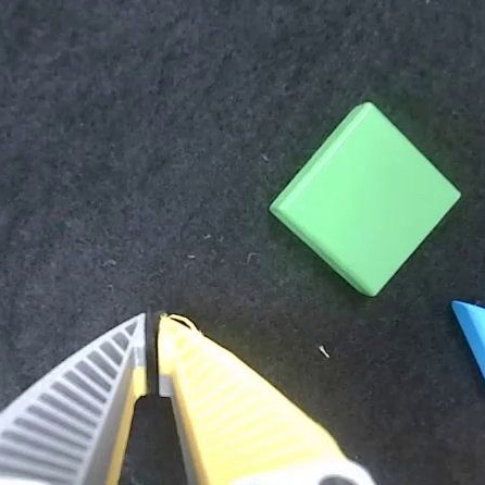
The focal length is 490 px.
Edge to edge, the green square at <365, 198> spans 1.4 in.
The scene depth at the green square at <365, 198> is 4.9 in.
